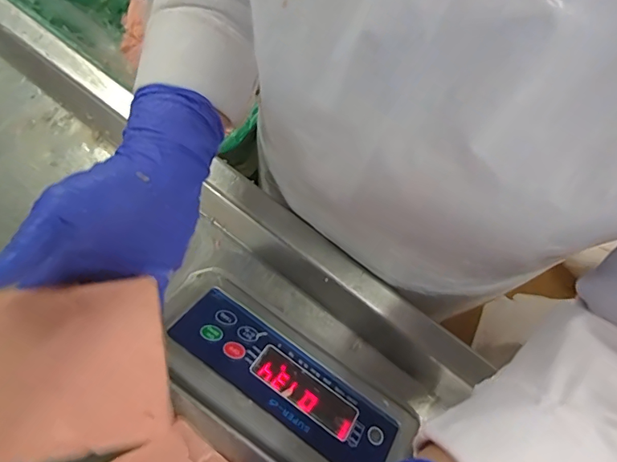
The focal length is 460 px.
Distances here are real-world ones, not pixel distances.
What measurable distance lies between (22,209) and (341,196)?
34.3 centimetres

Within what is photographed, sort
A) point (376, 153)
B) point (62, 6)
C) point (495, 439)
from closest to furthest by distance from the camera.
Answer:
point (495, 439) → point (376, 153) → point (62, 6)

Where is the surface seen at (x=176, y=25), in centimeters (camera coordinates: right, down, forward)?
(-8.6, -13.4, 29.8)

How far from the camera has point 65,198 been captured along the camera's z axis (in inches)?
9.39

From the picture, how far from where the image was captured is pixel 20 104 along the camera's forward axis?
48.6 cm

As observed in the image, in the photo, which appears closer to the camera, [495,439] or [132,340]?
[495,439]

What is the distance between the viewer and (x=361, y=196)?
0.968ft

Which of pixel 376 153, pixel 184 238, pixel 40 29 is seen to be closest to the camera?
pixel 376 153

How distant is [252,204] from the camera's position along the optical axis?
433mm

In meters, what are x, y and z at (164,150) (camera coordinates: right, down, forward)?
(-0.084, -0.047, 0.267)

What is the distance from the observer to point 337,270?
1.415 ft

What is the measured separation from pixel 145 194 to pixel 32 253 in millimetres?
66

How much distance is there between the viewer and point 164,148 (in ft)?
0.878

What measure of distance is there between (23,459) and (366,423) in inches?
9.04

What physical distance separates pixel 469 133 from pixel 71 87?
0.444 meters

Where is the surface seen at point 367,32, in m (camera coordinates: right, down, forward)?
(0.025, -0.085, 0.197)

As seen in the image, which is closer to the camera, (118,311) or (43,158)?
(118,311)

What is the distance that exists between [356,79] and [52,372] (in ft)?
0.713

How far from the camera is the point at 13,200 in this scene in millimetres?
458

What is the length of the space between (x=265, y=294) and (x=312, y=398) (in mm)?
118

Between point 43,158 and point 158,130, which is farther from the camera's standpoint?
point 43,158

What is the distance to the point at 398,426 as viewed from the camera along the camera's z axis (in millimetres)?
365

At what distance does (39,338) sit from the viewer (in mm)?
242
